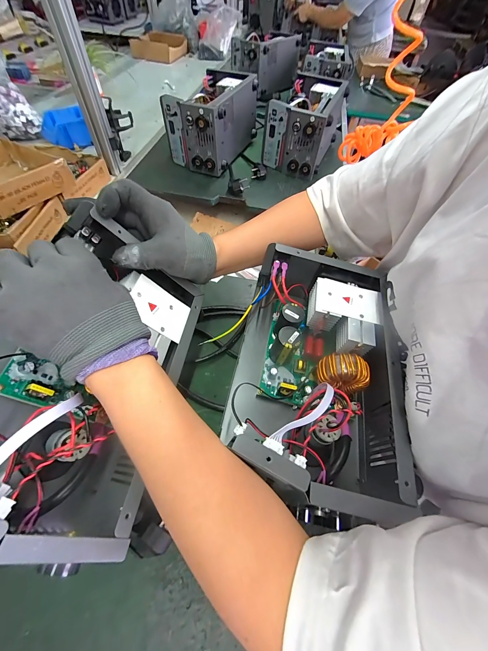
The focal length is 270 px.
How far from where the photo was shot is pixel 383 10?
4.823ft

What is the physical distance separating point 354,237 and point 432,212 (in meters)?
0.117

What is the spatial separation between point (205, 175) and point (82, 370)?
700 mm

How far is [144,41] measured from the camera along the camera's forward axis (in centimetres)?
129.9

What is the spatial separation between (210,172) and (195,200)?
88 mm

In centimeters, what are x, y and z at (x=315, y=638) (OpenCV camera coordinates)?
(3.8, 16.4, 13.9)

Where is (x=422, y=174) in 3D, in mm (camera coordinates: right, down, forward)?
(165, -140, 245)

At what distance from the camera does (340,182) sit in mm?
352

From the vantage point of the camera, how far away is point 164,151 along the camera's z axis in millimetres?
817

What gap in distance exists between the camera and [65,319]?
19.3 cm

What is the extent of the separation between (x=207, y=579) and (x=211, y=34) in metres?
2.053

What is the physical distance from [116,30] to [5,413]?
8.591 ft

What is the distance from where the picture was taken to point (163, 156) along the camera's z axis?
2.631 feet

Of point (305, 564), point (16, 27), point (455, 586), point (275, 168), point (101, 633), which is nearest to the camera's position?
point (455, 586)

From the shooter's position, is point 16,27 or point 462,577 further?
point 16,27

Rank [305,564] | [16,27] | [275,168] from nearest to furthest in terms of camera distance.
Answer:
[305,564] → [275,168] → [16,27]

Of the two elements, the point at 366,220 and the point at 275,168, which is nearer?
the point at 366,220

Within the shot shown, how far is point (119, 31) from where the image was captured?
1782 mm

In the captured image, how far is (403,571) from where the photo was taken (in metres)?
0.143

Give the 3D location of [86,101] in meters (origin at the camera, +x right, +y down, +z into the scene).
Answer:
(-0.365, -0.519, 0.616)

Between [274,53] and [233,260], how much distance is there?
1.200m

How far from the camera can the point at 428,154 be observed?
0.233 metres

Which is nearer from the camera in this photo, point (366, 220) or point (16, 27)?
point (366, 220)
